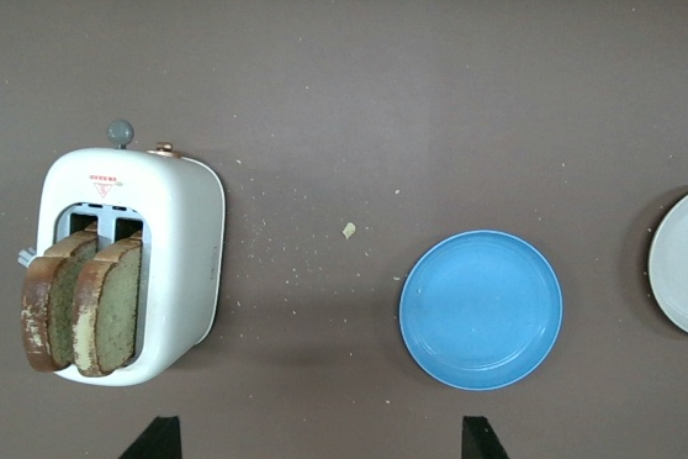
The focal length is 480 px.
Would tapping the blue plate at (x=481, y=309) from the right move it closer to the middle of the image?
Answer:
Yes.
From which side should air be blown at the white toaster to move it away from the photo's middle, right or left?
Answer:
Right.
